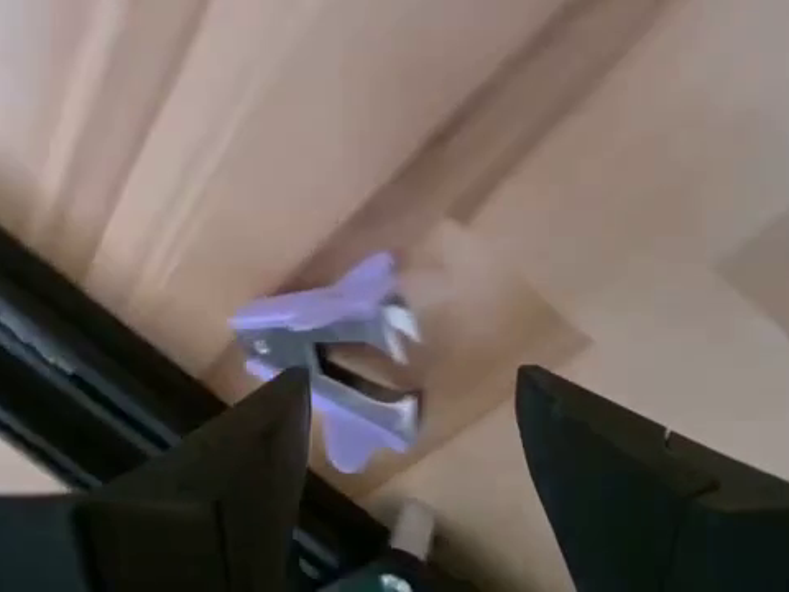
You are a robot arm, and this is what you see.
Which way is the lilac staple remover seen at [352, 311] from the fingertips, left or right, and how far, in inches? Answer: About 0.6 inches to the left.
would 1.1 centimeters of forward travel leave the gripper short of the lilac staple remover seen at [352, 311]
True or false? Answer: true
